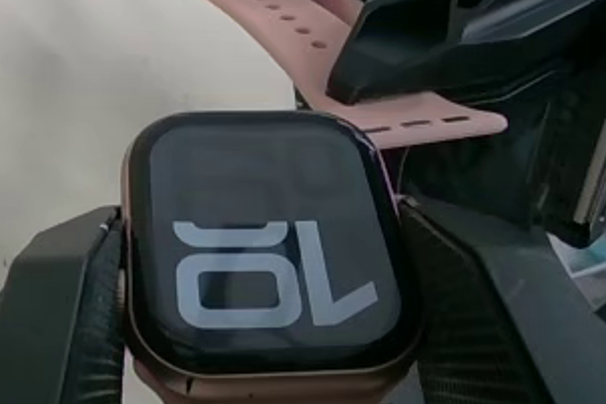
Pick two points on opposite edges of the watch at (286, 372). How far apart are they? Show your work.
True span: about 2.9 cm
Opposite edges: (140, 375), (405, 370)
Apparent span = sqrt((405 - 140)^2 + (375 - 370)^2) = 265 px
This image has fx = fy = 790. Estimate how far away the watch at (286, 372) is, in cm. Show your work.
Depth = focal length * true span / apparent span = 790 * 2.9 / 265 = 8.6 cm
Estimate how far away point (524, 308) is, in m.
0.07
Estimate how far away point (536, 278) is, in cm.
7.2
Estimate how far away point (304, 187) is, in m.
0.10
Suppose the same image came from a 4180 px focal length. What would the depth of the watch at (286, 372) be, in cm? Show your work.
Depth = focal length * true span / apparent span = 4180 * 2.9 / 265 = 45.7 cm
